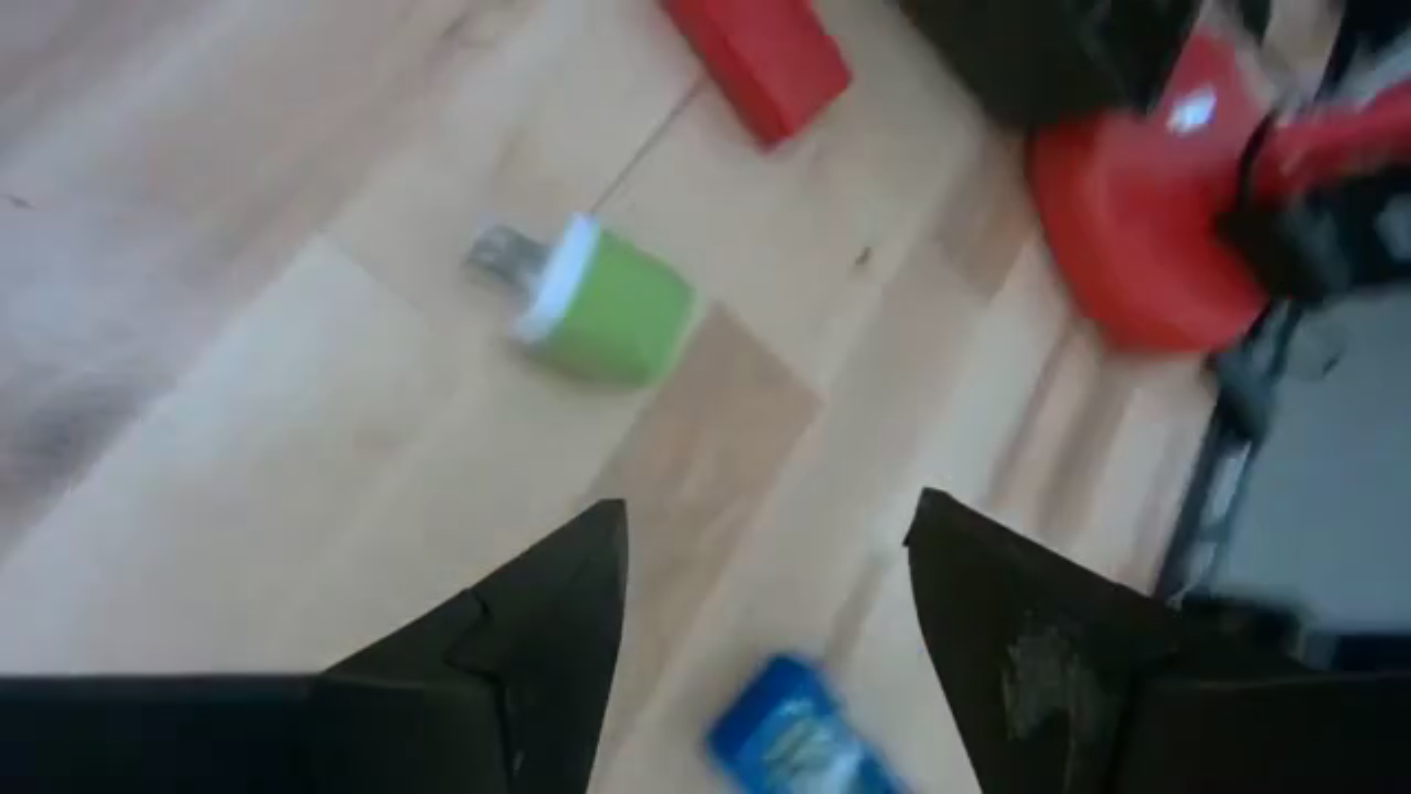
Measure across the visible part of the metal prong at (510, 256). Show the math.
Physical size: about 1.7 cm
Edge pixels: (478, 239), (540, 272)
Size in the image = sqrt((540 - 478)^2 + (272 - 239)^2) = 70 px
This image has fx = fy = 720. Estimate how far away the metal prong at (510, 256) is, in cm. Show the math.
Depth = focal length * physical size / size in the image = 720 * 1.7 / 70 = 17.5 cm
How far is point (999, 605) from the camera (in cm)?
7.8
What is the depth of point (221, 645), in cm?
14.7
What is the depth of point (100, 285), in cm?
14.0
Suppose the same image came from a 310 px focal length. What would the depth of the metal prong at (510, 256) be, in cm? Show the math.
Depth = focal length * physical size / size in the image = 310 * 1.7 / 70 = 7.5 cm
